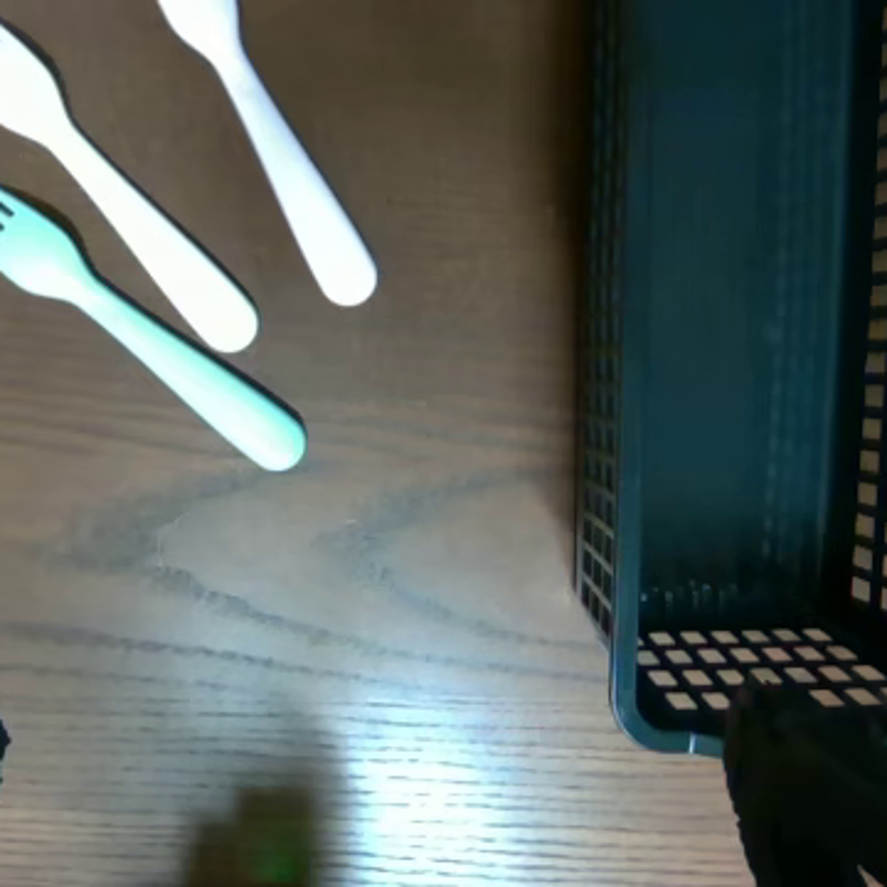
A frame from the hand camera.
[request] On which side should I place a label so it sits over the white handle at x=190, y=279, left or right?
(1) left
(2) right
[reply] (1)
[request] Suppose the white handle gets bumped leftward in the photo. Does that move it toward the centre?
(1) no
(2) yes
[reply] (1)
